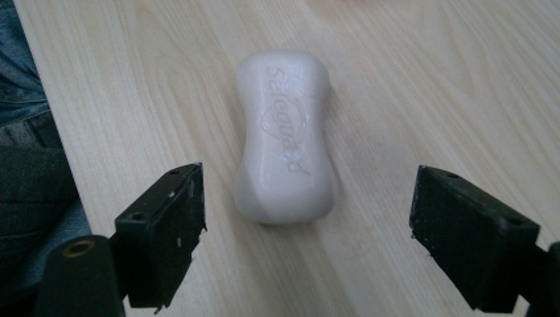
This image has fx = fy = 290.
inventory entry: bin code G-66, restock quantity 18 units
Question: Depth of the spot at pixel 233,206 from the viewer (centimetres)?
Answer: 15.8 cm

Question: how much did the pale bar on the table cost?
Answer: can't tell its price from the photo.

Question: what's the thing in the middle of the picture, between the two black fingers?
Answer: a bar of soap

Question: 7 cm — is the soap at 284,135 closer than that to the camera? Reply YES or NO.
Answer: NO

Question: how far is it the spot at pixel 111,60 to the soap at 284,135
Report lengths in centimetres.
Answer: 12.1 cm

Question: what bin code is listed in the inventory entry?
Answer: G-66

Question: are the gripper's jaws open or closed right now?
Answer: open

